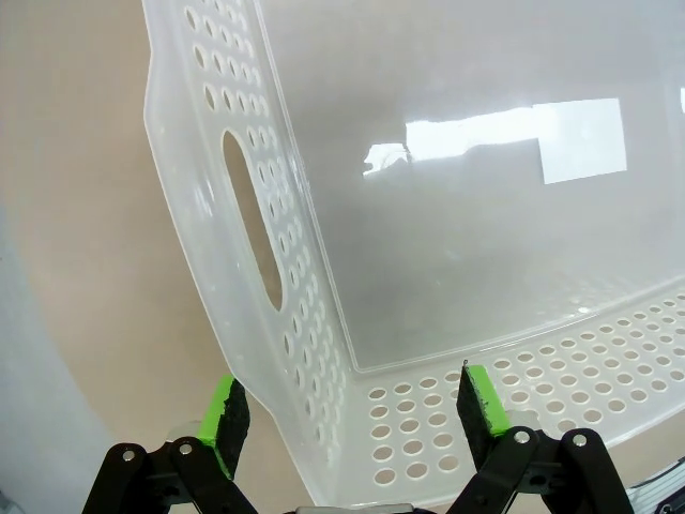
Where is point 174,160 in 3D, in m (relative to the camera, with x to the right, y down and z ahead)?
(-0.039, -0.024, 0.083)

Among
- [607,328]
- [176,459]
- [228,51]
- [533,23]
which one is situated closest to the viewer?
[176,459]

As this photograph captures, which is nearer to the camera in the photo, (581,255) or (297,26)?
(297,26)

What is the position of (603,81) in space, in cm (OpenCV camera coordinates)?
(12.1, -8.4, 13.7)

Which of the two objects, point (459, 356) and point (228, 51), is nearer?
point (228, 51)

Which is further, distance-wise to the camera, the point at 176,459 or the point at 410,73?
the point at 410,73

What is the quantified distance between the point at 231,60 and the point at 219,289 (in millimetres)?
74

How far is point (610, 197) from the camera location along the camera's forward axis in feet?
0.504

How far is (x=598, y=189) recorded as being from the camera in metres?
0.153

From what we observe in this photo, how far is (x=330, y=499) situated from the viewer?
119 millimetres

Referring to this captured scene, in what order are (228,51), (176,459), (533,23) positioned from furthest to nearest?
(533,23) > (228,51) > (176,459)

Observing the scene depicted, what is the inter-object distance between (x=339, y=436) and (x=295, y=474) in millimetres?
94

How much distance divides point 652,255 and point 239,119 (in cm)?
20.9

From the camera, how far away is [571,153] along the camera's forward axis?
0.487 feet

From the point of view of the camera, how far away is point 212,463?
0.274ft

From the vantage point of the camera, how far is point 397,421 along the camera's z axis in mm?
152

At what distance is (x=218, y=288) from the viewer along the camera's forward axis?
0.092m

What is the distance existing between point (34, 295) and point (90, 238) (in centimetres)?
6.6

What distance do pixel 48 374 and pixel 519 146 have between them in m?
0.303

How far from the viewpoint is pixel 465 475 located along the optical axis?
0.117 meters

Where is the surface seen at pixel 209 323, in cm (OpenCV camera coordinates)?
(-6.4, 3.0, 18.0)

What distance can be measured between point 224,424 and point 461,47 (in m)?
0.163

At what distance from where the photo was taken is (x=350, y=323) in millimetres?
177
